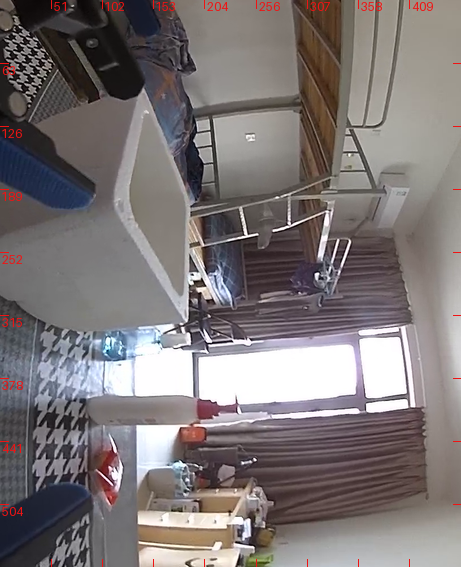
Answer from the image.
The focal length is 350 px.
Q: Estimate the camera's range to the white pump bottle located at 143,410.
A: 0.39 m
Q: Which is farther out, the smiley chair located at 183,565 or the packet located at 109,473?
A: the smiley chair
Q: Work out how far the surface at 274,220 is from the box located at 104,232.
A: 2.17 m
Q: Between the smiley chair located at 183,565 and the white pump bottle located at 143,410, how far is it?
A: 0.95 m
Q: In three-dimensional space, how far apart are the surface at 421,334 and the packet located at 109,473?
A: 4.20 m
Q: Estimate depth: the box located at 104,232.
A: 0.22 m
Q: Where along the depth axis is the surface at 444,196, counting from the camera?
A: 3.33 m
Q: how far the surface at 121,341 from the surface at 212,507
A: 2.35 m
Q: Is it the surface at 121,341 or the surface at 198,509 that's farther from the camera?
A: the surface at 198,509
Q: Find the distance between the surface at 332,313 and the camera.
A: 3.95 m
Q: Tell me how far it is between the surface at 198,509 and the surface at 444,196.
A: 4.00 m
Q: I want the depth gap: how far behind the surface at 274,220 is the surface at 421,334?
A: 1.43 m
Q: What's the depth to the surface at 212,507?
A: 2.22 m
